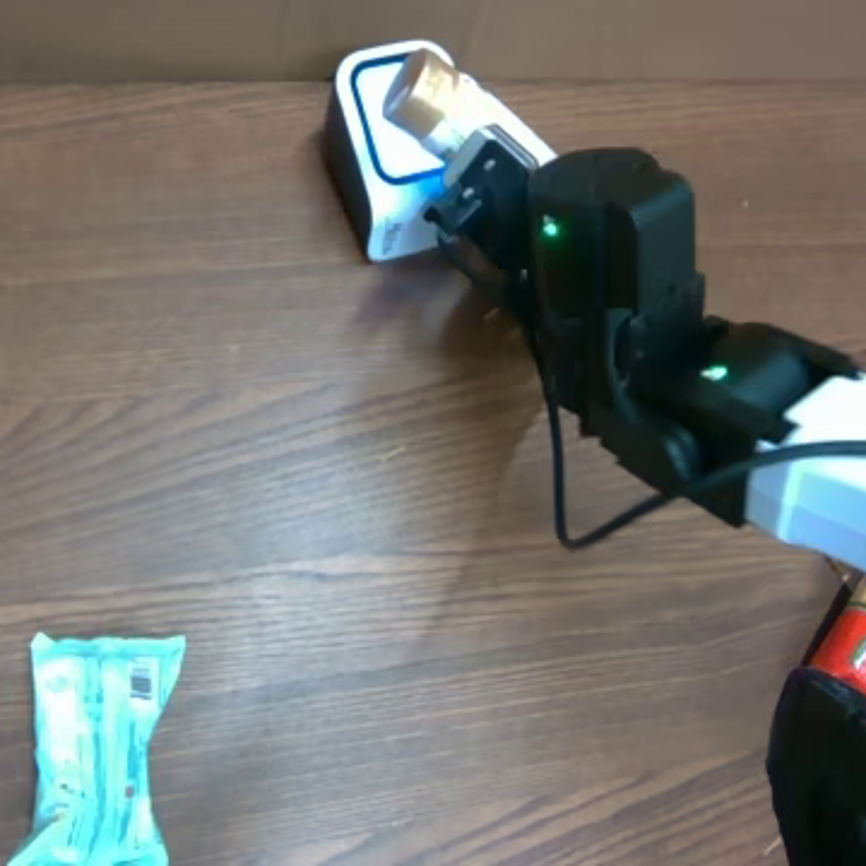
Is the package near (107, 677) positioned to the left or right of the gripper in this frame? I'm going with left.
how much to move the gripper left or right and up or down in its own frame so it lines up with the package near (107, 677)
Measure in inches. You'd move 5.3 in to the left and 9.6 in down.
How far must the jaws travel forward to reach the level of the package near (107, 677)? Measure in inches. Estimated 10.4 in.
